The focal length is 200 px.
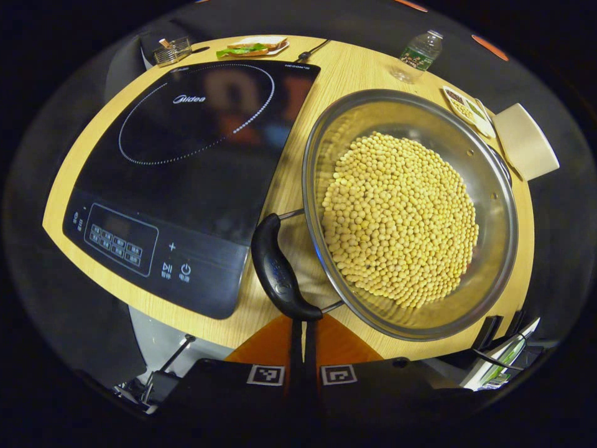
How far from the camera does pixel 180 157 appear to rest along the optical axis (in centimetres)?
15.5

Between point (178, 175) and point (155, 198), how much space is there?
0.106ft

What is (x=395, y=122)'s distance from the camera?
0.18m

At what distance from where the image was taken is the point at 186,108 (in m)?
0.16

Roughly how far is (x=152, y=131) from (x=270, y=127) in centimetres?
14.3

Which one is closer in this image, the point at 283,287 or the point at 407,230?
the point at 283,287

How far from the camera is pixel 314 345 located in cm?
8.5

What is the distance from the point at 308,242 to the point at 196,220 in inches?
3.92

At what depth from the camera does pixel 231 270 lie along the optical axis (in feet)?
0.48

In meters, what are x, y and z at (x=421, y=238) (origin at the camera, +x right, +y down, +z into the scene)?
(0.127, 0.017, 0.174)

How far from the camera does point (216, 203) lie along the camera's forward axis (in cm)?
15.3

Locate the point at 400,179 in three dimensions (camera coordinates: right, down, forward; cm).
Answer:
(10.8, -5.4, 18.5)

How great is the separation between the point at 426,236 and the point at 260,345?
0.19 meters

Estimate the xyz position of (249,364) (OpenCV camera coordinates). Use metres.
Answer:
(-0.021, 0.068, 0.061)

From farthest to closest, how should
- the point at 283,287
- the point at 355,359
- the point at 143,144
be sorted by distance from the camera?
the point at 143,144 > the point at 283,287 > the point at 355,359

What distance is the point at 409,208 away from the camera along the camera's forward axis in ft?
0.58

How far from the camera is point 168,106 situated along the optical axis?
0.16m

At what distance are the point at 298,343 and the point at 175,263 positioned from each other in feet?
0.40

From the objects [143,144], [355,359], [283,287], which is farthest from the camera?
[143,144]

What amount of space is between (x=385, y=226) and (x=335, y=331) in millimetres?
117

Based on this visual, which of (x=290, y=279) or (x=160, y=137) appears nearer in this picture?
(x=290, y=279)

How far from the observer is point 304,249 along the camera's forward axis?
0.563 feet

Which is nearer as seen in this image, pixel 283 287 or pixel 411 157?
pixel 283 287
